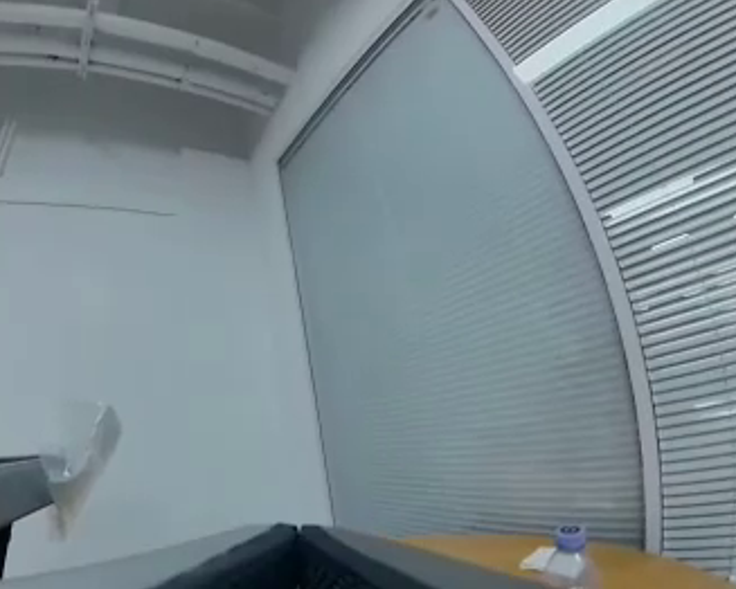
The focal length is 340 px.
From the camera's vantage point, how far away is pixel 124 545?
0.797 meters

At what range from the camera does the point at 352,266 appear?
1294mm

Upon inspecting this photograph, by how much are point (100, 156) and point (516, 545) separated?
2.283 m

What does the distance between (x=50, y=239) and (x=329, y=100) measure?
4.508 ft

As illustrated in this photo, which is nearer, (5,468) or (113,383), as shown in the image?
(5,468)

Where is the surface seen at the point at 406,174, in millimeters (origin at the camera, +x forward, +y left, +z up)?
(1141, -132, 399)

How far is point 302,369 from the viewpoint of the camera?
1.421 m

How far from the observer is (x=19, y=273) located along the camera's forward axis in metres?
0.952

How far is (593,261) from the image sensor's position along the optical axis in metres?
0.722

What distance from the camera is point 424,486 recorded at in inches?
37.19

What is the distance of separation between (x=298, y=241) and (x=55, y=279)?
3.565 ft

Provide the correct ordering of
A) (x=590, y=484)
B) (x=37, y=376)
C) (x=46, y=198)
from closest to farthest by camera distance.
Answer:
(x=590, y=484), (x=37, y=376), (x=46, y=198)

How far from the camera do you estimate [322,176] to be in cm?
148.2

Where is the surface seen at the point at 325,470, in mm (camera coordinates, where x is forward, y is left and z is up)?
(1263, 158, -721)

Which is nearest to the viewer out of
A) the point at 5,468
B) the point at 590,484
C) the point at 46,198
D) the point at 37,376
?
the point at 5,468

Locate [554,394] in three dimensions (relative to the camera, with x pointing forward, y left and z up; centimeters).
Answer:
(74.1, -44.0, -21.6)

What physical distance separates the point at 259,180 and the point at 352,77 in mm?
796

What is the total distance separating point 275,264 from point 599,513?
1582mm

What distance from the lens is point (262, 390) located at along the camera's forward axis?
1.423m

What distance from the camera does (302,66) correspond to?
166.3 centimetres

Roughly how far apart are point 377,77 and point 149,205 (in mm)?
1186

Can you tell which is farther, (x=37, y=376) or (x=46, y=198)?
(x=46, y=198)

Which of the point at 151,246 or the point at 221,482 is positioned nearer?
the point at 221,482
